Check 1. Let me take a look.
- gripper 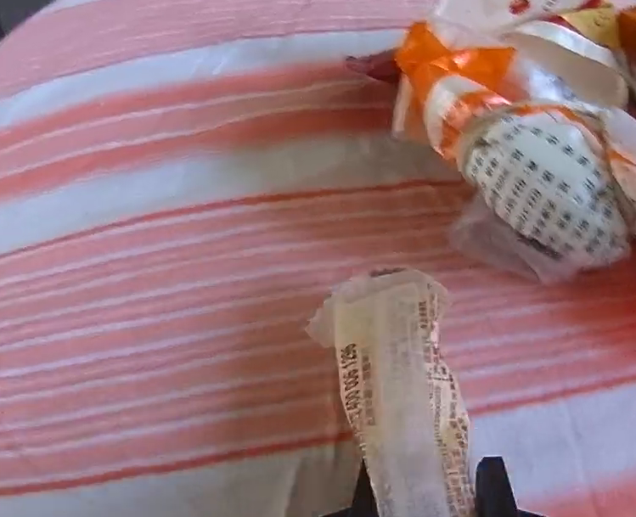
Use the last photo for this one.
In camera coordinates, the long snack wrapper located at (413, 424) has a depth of 0.103 m.
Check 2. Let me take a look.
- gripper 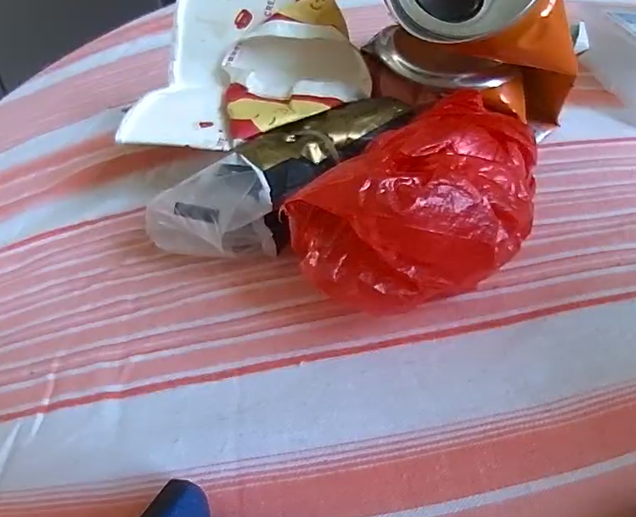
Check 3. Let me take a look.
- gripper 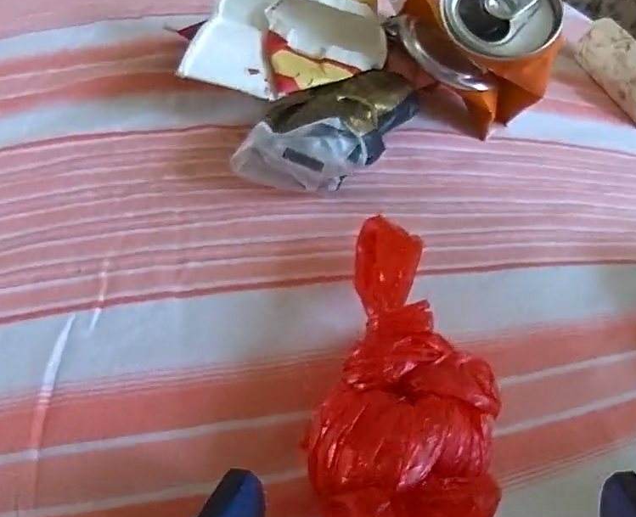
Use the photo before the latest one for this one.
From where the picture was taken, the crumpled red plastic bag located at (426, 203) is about 0.127 m away.
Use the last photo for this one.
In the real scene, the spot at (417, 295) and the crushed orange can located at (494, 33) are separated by 0.114 m, point to point.
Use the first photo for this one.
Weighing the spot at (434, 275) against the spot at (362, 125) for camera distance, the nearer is the spot at (434, 275).
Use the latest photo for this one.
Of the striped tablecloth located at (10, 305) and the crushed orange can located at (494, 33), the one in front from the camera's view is the striped tablecloth.
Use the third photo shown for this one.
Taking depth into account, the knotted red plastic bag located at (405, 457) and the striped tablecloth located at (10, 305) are 0.134 m apart.
